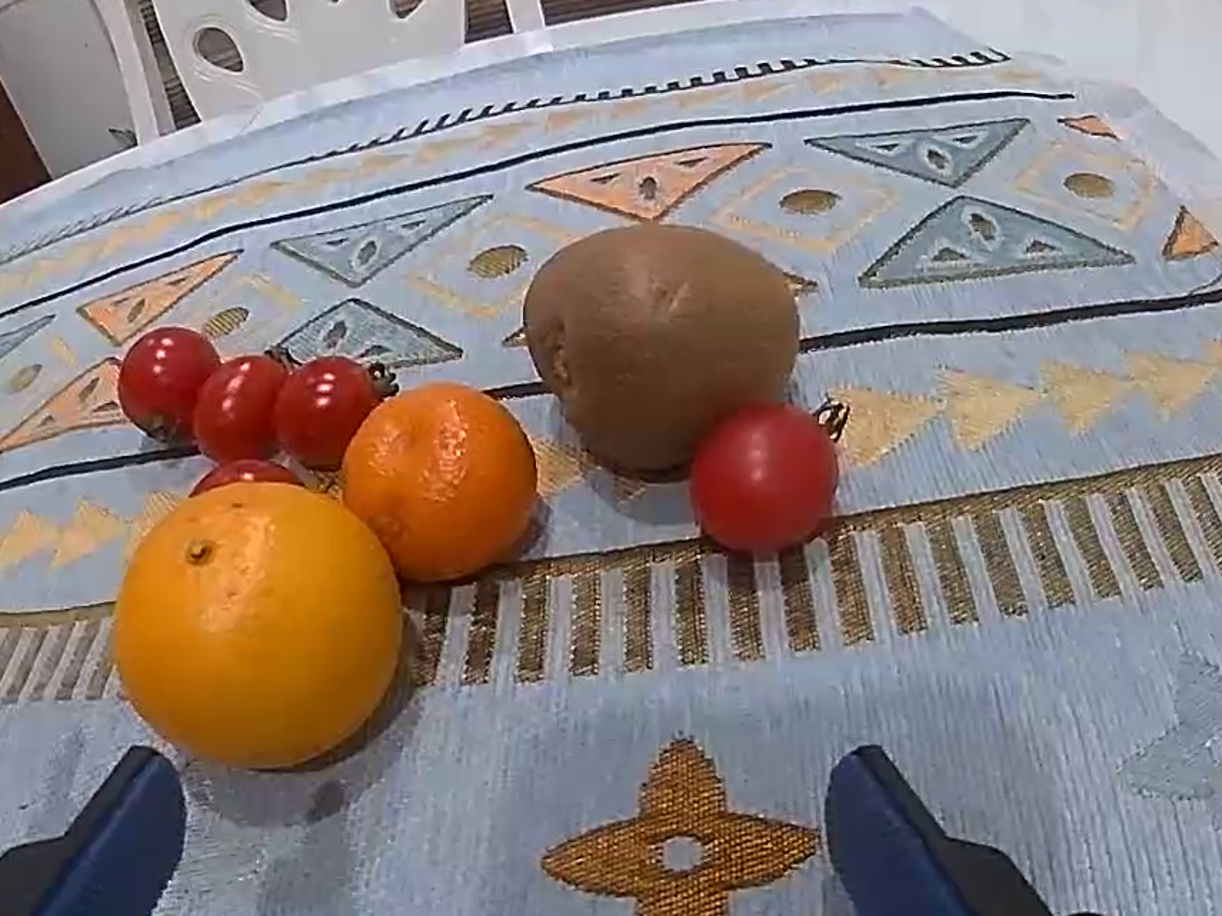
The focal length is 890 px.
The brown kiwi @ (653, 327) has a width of 2.1 inches.
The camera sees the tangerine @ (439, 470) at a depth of 6.8 inches.
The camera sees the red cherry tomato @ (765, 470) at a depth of 6.3 inches.
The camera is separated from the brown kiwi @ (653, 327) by 6.6 inches.
